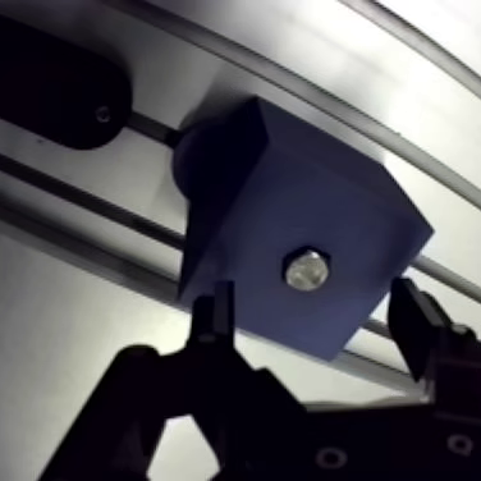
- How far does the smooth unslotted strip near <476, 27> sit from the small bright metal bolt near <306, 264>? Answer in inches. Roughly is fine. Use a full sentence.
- The straight-line distance between the small bright metal bolt near <306, 264> and the smooth unslotted strip near <476, 27> is 6 in.
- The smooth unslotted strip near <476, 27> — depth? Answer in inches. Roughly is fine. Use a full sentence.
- The depth of the smooth unslotted strip near <476, 27> is 8 in.
